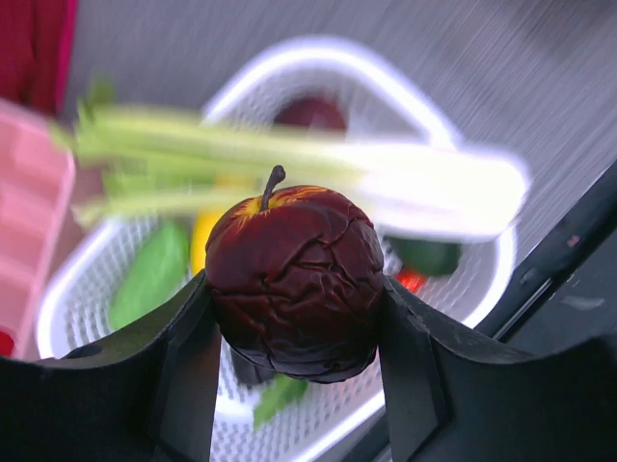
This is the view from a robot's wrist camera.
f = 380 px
### Let me know the depth of the surface at x=160, y=302. (Unit: meters)
0.335

### I'd like the distance from the camera to the surface at x=598, y=142. (Unit: meters)
0.324

### Checking: how far is the surface at x=598, y=142 from the surface at x=172, y=387? (Unit: meters)
0.403

### Camera-to-surface at x=13, y=294 range? (Unit: meters)
0.372

### How much distance separates the camera from the surface at x=172, y=387? (Unit: meters)
0.032

### Pick the nearer of the surface at x=30, y=380 and the surface at x=113, y=201.
surface at x=30, y=380

